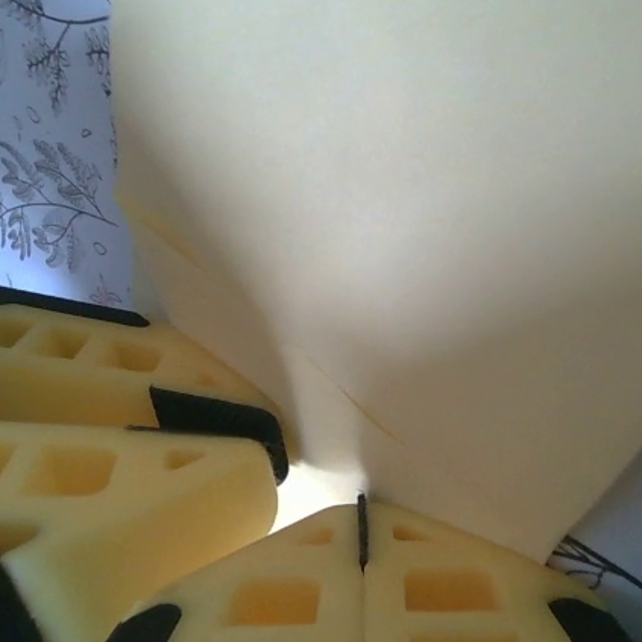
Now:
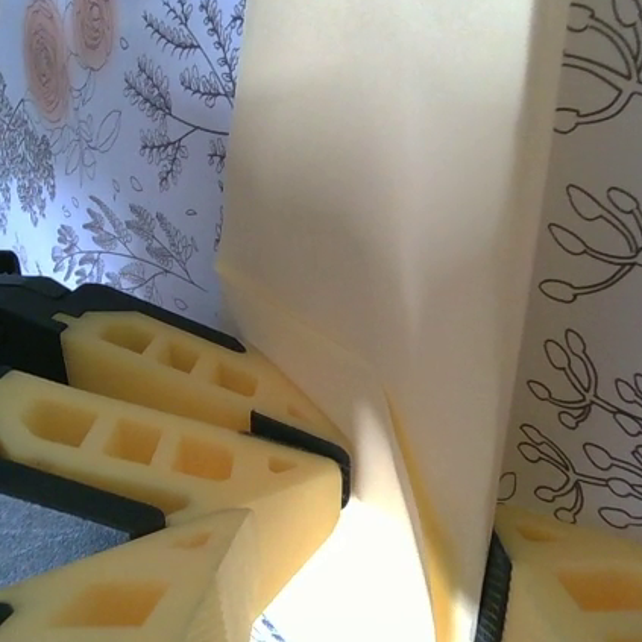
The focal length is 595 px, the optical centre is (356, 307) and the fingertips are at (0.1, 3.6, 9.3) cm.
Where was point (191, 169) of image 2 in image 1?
[76, 78]
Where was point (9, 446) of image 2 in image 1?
out of view
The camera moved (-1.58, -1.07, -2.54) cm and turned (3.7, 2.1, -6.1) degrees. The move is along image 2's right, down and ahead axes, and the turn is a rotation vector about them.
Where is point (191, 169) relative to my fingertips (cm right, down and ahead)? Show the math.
Same point in image 1: (76, 78)
Lens distortion: small
Without the rotation = (76, 78) rotated by (-3.7, -2.1, 6.1) degrees = (80, 88)
Parallax in x = 80 - 191 = -111 px
Pixels from centre = 80 - 356 = -276 px
Depth = (focal length * move right - pixels from centre * move ahead) / parallax = (595 * (-1.58) - (-276) * (-2.54)) / (-111) = (-940.1 - 701.04) / (-111) = -1641.14 / (-111) = 14.8 cm
Right of the camera = (x - centre x) * depth / focal length = (191 - 356) * 14.8 / 595 = -4.1 cm
Down from the camera = (y - centre y) * depth / focal length = (169 - 307) * 14.8 / 595 = -3.4 cm
Offset = (right, down, depth) - fingertips = (-4.1, -3.4, 14.8) - (0.1, 3.6, 9.3) = (-4.2, -7.0, 5.5) cm
Between the fingers? no
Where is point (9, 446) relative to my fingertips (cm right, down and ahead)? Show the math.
Same point in image 1: out of view, so can't triangulate
Depth by eye ≈ 8.4 cm
Right of the camera = (x - centre x) * depth / focal length = (9 - 356) * 8.4 / 595 = -4.9 cm
Down from the camera = (y - centre y) * depth / focal length = (446 - 307) * 8.4 / 595 = 2.0 cm
Offset = (right, down, depth) - fingertips = (-4.9, 2.0, 8.4) - (0.1, 3.6, 9.3) = (-5.0, -1.6, -0.9) cm
Between the fingers? no
